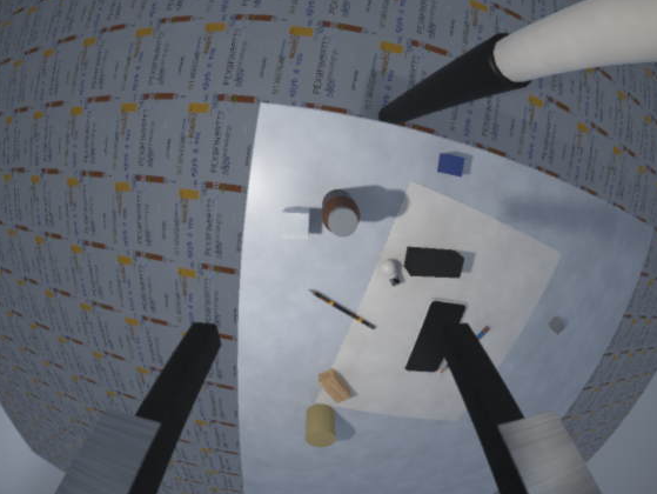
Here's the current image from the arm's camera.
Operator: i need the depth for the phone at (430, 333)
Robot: Somewhere near 0.461 metres.
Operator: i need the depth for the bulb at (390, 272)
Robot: Somewhere near 0.409 metres.
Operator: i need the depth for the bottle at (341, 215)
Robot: Somewhere near 0.299 metres.
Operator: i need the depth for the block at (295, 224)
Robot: Somewhere near 0.374 metres.
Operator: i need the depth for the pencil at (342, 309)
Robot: Somewhere near 0.443 metres.
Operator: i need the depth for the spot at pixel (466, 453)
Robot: Somewhere near 0.610 metres.
